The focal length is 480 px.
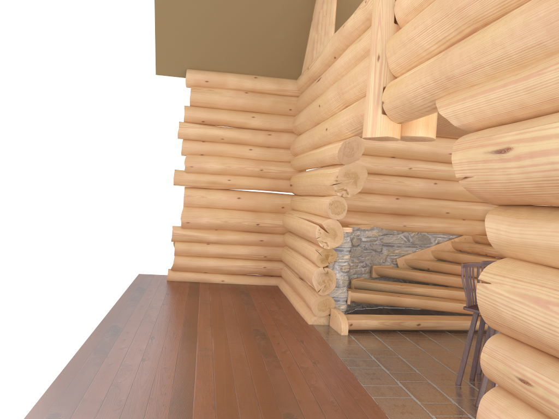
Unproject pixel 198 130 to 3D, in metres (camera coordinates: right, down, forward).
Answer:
(-1.65, -1.61, 9.88)

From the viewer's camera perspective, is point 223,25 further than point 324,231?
Yes

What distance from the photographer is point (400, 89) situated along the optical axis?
447 centimetres

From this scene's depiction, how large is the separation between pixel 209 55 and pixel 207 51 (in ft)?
0.29

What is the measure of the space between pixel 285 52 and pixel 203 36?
166cm

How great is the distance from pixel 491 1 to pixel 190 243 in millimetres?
7930

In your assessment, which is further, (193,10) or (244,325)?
(193,10)

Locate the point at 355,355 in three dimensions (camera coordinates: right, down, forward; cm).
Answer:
(94, 182, 602)

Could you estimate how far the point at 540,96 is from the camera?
2.66 meters

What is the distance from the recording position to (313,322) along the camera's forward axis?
7.36m

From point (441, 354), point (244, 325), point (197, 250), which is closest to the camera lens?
point (441, 354)

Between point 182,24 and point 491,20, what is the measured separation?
722 cm

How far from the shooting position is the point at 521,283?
8.57 feet

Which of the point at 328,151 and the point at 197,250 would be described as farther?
the point at 197,250

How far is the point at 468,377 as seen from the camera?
5.52m

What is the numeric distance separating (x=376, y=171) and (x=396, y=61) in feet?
13.3

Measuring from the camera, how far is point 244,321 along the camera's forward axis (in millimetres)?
7250

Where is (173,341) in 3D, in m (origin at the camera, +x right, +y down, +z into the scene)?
(-1.33, 1.65, 6.08)

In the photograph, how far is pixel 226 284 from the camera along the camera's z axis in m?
10.1

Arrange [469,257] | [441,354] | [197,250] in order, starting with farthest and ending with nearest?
1. [197,250]
2. [469,257]
3. [441,354]

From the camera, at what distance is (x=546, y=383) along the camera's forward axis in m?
2.39

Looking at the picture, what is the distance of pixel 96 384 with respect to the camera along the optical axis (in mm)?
4597

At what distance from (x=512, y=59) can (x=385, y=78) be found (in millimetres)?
2136
